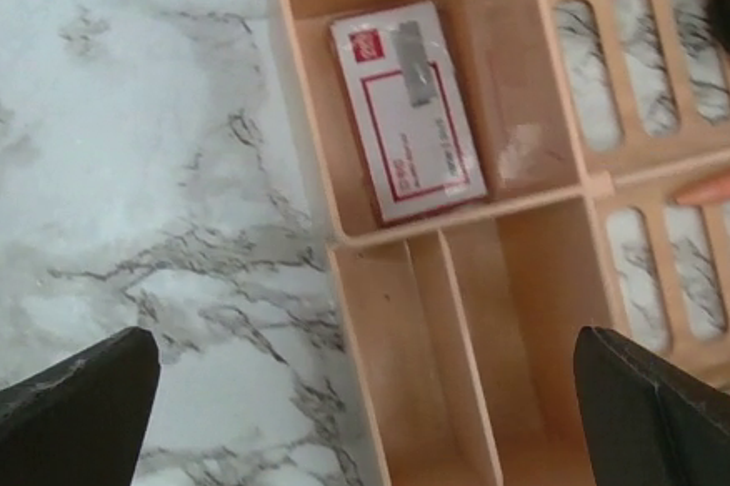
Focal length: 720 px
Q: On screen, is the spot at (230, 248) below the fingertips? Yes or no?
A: no
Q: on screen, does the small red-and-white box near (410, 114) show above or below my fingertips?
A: above
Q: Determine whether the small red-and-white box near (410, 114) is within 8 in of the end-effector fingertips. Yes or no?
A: yes
